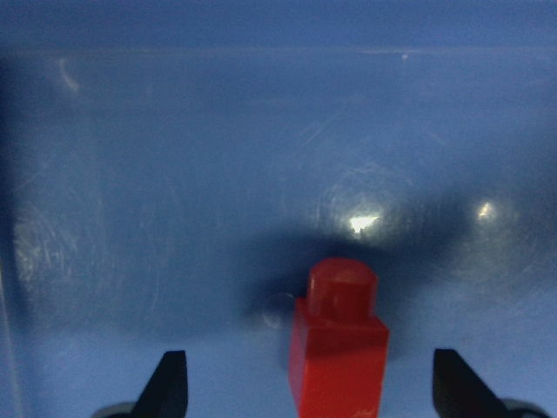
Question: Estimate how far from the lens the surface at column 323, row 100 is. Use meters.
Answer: 0.164 m

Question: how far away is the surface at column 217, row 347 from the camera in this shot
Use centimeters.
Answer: 17.6 cm

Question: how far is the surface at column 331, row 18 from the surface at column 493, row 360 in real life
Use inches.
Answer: 6.8 in

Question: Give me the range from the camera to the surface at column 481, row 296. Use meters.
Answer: 0.186 m

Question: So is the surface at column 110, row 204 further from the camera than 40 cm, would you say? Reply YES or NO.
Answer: NO

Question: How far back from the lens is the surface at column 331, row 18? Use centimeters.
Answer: 15.9 cm

